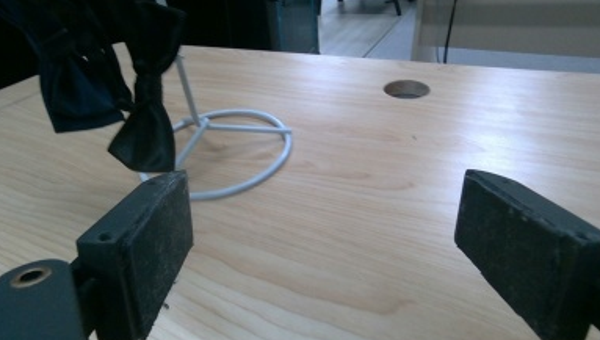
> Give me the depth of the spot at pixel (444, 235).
213 mm
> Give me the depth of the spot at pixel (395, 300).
182 mm
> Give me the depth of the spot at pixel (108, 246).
62 mm
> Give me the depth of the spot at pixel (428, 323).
170 mm
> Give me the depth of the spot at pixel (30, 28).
182 mm
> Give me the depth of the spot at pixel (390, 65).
436 mm
